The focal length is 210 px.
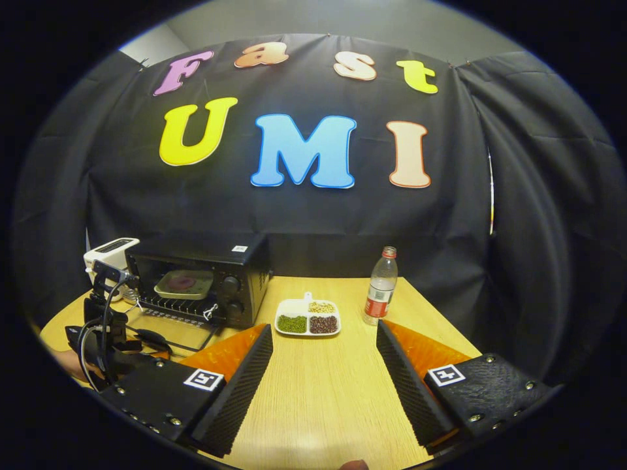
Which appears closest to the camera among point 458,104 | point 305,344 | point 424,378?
point 424,378

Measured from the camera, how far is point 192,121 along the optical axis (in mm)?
543

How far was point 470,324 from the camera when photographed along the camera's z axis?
2.187 feet

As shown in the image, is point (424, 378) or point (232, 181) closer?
point (424, 378)

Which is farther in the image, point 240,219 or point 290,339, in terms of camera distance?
point 240,219

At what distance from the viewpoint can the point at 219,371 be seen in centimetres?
7.5

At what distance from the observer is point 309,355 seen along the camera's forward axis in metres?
0.362

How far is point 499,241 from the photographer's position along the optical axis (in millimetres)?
568

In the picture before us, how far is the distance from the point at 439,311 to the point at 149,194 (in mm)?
1262

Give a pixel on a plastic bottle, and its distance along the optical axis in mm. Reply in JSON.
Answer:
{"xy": [381, 285], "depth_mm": 431}

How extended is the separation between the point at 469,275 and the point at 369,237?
0.480m

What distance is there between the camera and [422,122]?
1.878 feet

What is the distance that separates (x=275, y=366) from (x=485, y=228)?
882mm

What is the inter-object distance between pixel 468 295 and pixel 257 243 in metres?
0.849

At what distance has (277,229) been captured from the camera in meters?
0.655

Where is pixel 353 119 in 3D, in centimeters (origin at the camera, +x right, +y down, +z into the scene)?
(12.4, -42.5, 56.9)

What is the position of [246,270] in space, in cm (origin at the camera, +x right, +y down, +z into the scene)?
(-13.3, 7.9, 39.3)

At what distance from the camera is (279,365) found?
0.328 m

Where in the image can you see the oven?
(196, 277)
